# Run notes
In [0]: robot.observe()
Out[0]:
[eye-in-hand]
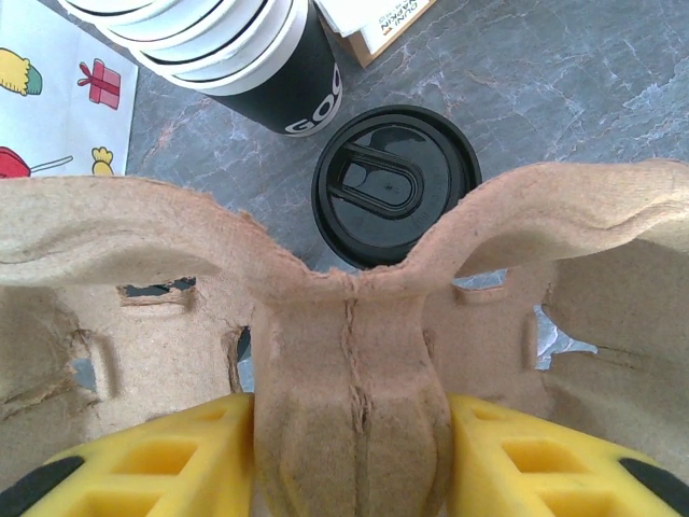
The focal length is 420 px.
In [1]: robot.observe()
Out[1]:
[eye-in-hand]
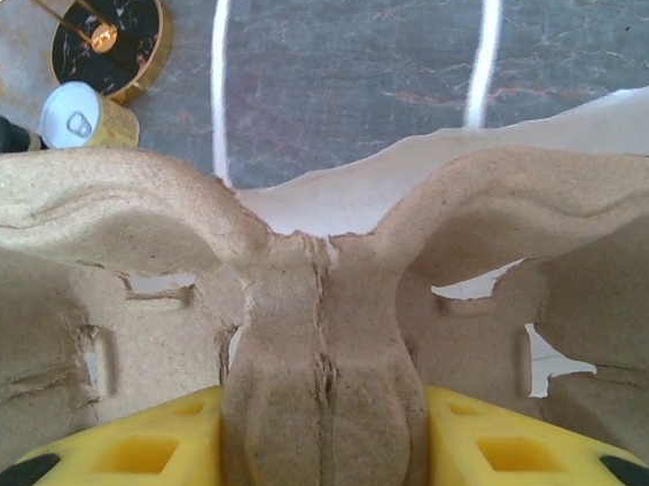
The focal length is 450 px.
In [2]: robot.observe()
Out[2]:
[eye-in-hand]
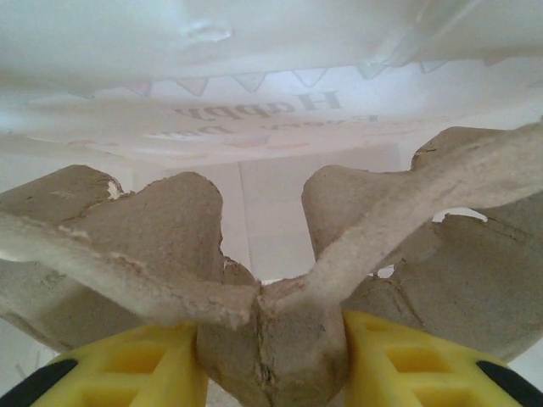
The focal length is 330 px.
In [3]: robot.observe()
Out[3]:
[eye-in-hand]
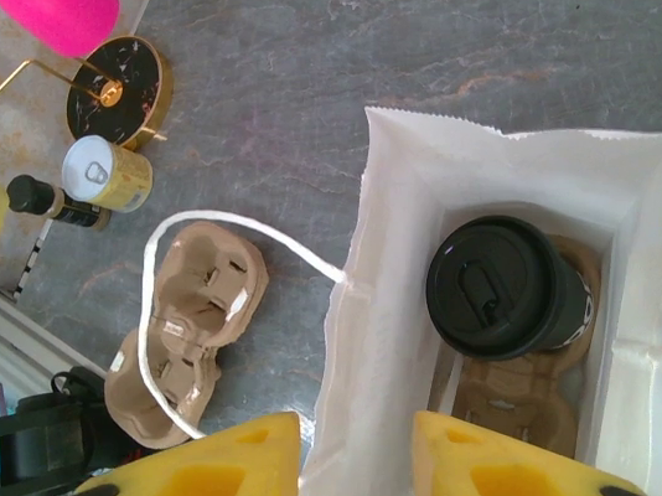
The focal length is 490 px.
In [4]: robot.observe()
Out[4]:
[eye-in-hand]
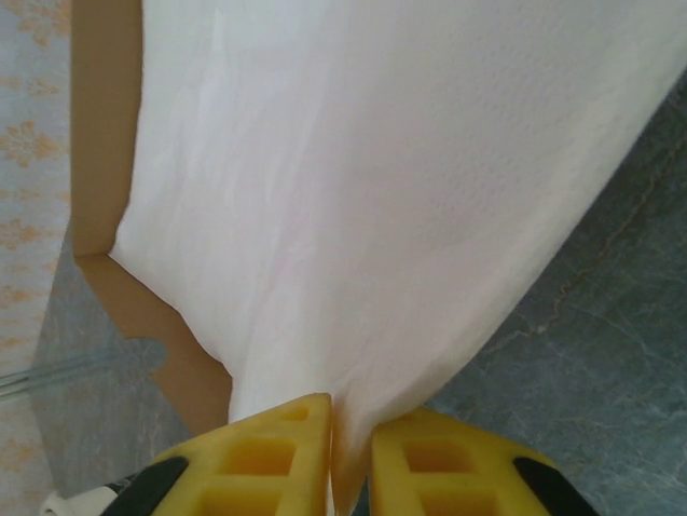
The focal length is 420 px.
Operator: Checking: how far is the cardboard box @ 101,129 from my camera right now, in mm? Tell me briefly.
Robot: Approximately 255 mm.
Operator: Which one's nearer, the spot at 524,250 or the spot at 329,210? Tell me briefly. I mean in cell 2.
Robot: Closer: the spot at 329,210
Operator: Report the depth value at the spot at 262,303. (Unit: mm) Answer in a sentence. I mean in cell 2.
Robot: The spot at 262,303 sits about 69 mm away.
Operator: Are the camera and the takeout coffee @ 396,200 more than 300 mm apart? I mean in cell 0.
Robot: no
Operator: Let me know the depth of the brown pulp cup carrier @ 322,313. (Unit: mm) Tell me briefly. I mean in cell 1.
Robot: Roughly 73 mm from the viewpoint.
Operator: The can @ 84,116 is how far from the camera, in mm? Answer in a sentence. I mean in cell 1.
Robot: The camera is 447 mm from the can @ 84,116.
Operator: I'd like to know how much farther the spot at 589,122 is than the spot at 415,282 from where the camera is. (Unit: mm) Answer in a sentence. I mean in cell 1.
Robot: The spot at 589,122 is 274 mm farther back.
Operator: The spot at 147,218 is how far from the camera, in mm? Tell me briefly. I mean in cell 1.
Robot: 75 mm, roughly.
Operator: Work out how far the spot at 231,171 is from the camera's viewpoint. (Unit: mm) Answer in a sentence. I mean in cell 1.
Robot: The camera is 461 mm from the spot at 231,171.
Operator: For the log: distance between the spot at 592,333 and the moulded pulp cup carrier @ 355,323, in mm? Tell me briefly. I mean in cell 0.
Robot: Estimated: 76 mm.
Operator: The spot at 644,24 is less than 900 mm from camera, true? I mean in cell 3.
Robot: yes
